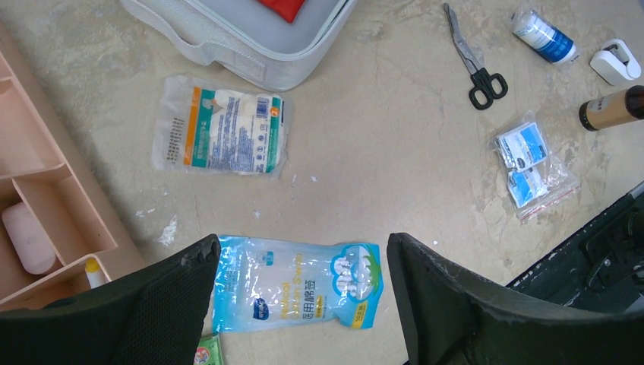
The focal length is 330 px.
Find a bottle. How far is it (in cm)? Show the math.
Location: (616, 109)
Edges: (610, 95), (617, 125)
Size in pixels = √((617 − 610)² + (125 − 95)²) = 31 px
True size ≈ 4.1 cm
Distance = focal length × true size / size in pixels = 330 × 4.1 / 31 = 43.6 cm
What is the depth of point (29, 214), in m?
0.247
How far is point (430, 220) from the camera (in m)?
0.390
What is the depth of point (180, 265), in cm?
10.7
